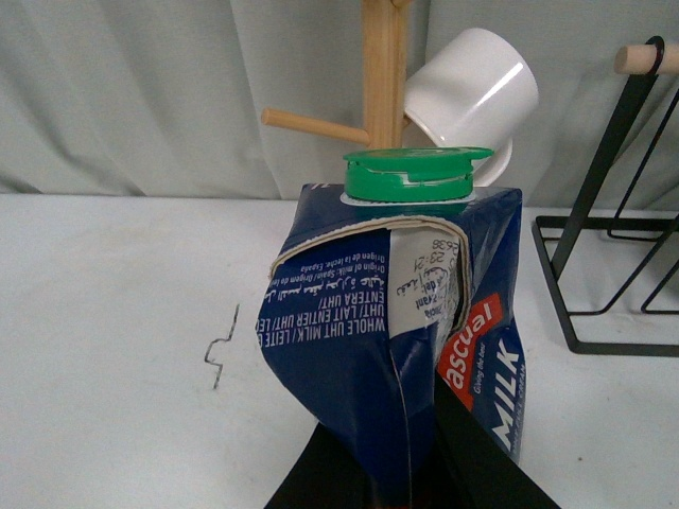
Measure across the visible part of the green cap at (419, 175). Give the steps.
Physical size ~ 2.7 cm
Opposite edges: (346, 177), (473, 174)
Size in pixels = sqrt((473 - 346)**2 + (177 - 174)**2) = 127 px
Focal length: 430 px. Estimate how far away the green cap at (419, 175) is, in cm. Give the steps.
Distance = focal length * physical size / size in pixels = 430 * 2.7 / 127 = 9.1 cm
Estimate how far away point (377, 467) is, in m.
0.065
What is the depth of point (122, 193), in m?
0.444
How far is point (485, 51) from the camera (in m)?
0.227
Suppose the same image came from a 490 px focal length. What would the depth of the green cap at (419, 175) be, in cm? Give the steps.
Distance = focal length * physical size / size in pixels = 490 * 2.7 / 127 = 10.4 cm
